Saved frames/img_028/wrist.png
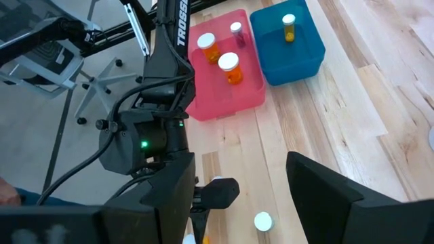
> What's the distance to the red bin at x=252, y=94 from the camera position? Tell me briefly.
45.1 centimetres.
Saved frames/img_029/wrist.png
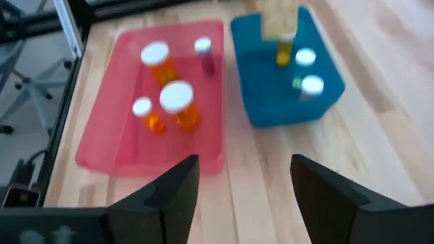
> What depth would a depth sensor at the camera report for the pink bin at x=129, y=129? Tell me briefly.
The depth is 36.1 centimetres.
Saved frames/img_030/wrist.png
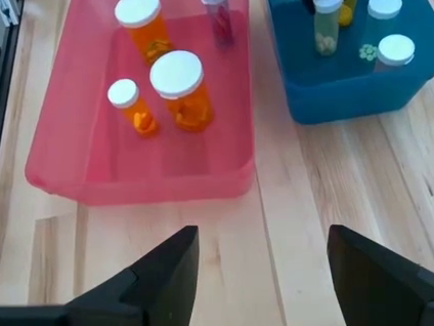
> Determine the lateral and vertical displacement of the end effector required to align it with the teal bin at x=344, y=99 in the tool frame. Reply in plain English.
Needs 9.3 centimetres to the right and 2.1 centimetres up to point at the teal bin at x=344, y=99.
